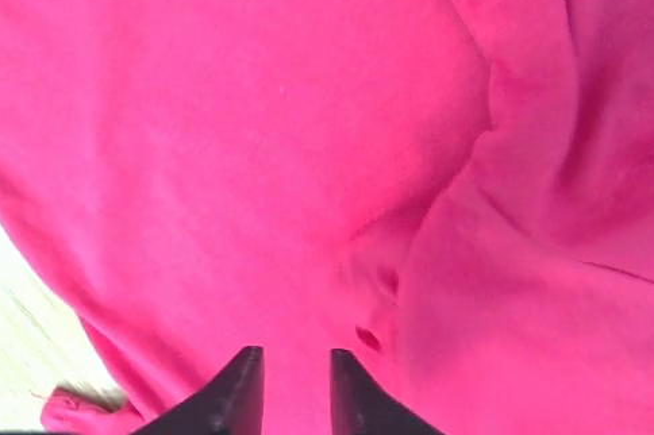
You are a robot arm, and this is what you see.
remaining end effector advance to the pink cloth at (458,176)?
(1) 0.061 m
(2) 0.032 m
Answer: 1
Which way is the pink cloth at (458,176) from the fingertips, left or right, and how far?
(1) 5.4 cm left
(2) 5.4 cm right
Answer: 2
